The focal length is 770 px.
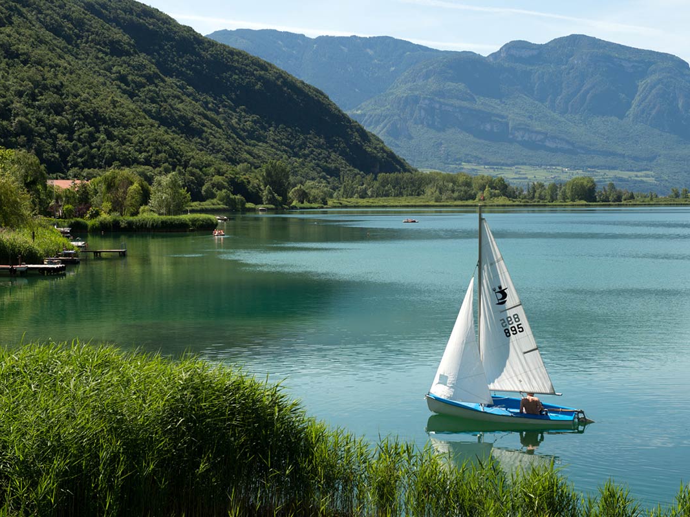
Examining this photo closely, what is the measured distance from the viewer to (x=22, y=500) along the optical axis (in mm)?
11830

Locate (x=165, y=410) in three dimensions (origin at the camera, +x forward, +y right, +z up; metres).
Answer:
(14.42, -3.37, -2.85)

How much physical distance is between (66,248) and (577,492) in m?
68.9

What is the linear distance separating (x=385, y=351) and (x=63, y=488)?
2207 cm

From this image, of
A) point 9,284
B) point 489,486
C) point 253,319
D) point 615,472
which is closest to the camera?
point 489,486

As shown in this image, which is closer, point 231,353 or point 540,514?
point 540,514

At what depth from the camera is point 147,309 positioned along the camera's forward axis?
1762 inches

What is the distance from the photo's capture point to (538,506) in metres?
13.7

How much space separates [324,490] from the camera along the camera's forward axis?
1487 cm

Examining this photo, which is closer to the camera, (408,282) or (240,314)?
(240,314)

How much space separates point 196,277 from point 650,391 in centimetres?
4141

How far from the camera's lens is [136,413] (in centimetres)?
1401

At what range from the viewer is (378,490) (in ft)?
49.1

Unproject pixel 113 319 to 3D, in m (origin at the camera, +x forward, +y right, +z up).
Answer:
(41.01, -12.33, -3.26)

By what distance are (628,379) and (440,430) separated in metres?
9.57

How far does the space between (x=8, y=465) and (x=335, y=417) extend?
40.6ft

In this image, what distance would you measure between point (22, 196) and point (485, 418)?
202ft

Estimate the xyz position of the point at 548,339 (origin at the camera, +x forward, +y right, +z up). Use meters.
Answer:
(36.21, 9.56, -3.82)

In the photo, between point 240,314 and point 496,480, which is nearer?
point 496,480

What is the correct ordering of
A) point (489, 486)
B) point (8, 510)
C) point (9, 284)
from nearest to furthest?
1. point (8, 510)
2. point (489, 486)
3. point (9, 284)

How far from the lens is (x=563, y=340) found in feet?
118

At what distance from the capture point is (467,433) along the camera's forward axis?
22.7 meters

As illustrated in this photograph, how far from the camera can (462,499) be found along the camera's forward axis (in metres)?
14.0
